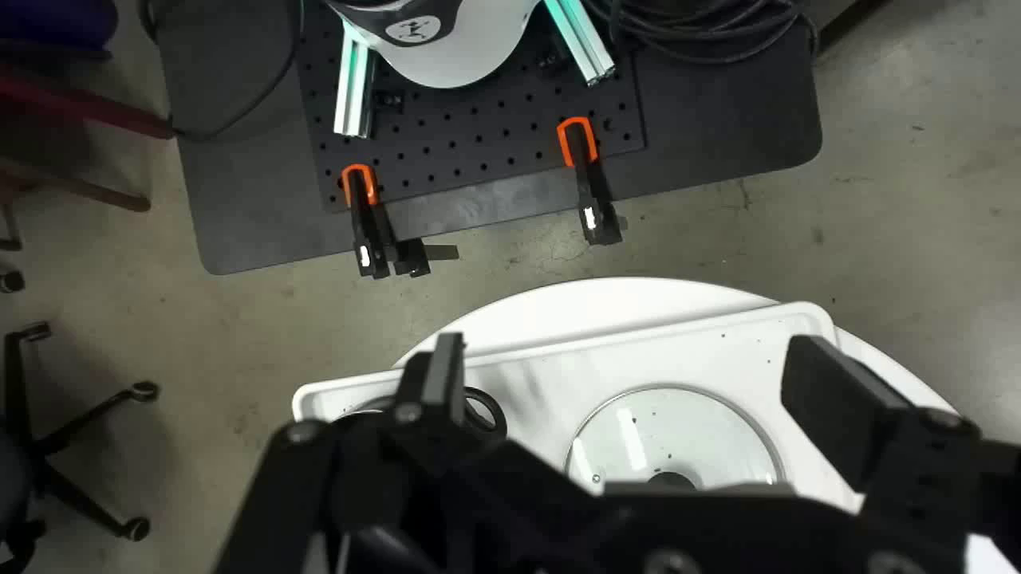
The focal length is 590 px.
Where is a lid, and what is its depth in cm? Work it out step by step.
Position in the image: (678, 434)
Edge pixels: (577, 433), (763, 440)
Span in the image = √((763 − 577)² + (440 − 433)²) = 186 px
Actual span ≈ 21.0 cm
Depth = focal length × actual span / span in the image = 590 × 21.0 / 186 = 66.6 cm
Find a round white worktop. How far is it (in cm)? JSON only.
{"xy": [589, 306], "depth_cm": 69.2}
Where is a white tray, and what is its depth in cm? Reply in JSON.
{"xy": [735, 343], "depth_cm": 65.7}
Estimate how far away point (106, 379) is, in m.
1.80
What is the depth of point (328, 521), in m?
0.09
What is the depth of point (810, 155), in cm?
50.8
